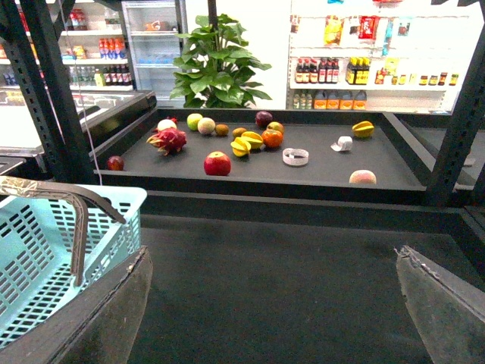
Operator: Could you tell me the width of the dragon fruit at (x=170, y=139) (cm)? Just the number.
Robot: 11.7
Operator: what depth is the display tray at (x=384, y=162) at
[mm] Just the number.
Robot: 1156
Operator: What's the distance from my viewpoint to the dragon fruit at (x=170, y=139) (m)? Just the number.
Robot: 1.209
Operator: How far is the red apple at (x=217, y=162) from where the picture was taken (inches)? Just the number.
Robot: 40.7
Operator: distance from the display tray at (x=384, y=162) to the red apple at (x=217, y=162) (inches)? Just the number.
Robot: 25.3
